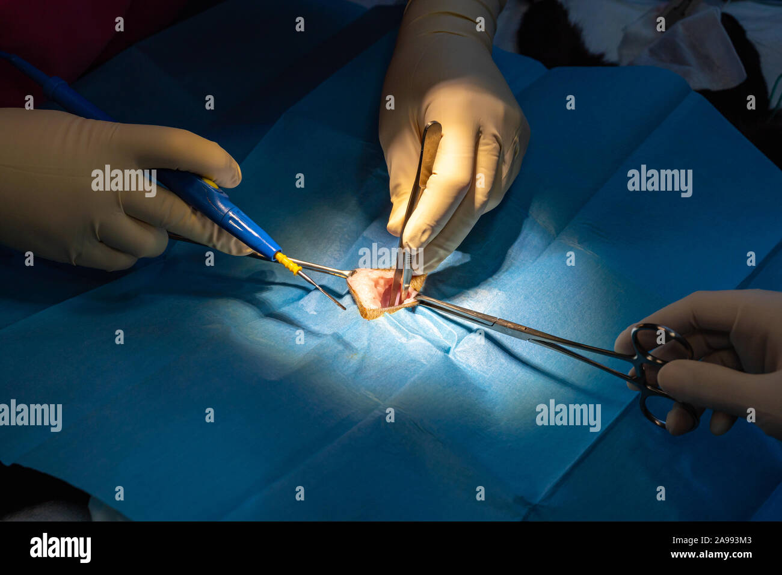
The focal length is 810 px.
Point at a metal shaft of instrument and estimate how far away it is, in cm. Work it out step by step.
Location: (412, 202)
Opposite edges: (390, 307), (434, 122)
Apparent span = √((434 − 390)² + (307 − 122)²) = 190 px
Physical span ≈ 9.6 cm
Depth = focal length × physical span ÷ apparent span = 810 × 9.6 ÷ 190 = 40.9 cm
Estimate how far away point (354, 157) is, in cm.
48.8
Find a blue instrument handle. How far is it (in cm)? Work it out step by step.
Location: (166, 177)
Opposite edges: (14, 57), (277, 252)
Apparent span = √((277 − 14)² + (252 − 57)²) = 327 px
Physical span ≈ 16.7 cm
Depth = focal length × physical span ÷ apparent span = 810 × 16.7 ÷ 327 = 41.4 cm
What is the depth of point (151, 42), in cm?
53.7
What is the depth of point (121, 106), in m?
0.51
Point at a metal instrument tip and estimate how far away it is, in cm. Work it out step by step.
Location: (318, 287)
Opposite edges: (298, 270), (346, 308)
Apparent span = √((346 − 298)² + (308 − 270)²) = 61 px
Physical span ≈ 3.1 cm
Depth = focal length × physical span ÷ apparent span = 810 × 3.1 ÷ 61 = 41.2 cm
